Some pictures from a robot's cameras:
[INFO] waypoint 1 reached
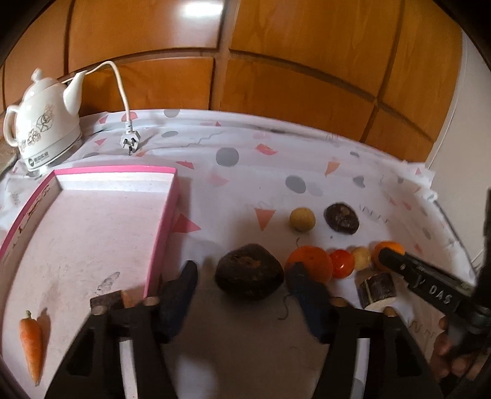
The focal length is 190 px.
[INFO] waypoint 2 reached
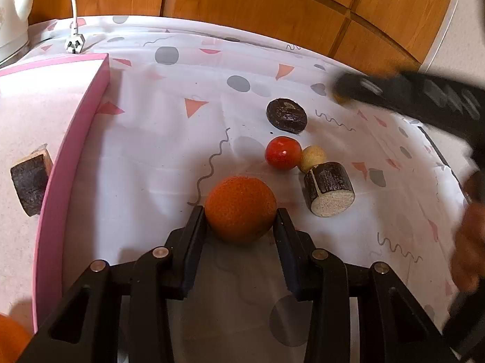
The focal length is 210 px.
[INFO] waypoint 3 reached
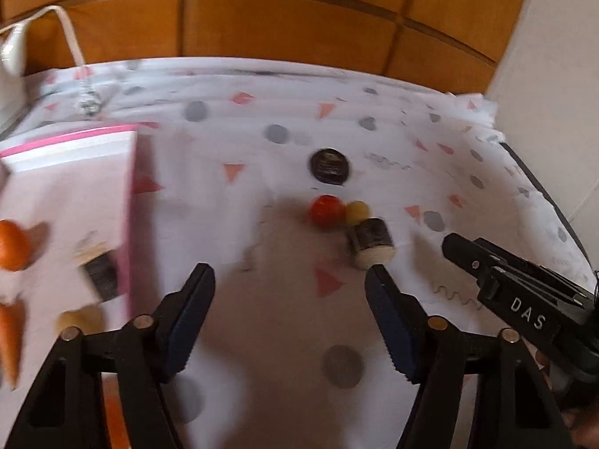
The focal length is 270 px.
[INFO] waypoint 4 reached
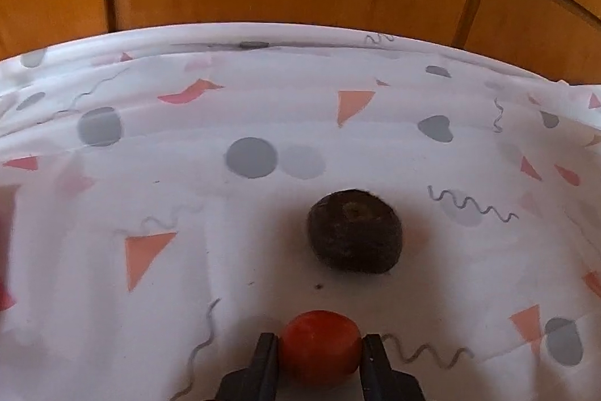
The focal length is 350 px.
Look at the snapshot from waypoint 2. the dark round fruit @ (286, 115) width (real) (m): 0.045
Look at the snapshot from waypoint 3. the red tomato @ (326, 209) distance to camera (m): 0.217
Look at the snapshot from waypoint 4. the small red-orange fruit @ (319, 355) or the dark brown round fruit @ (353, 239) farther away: dark brown round fruit
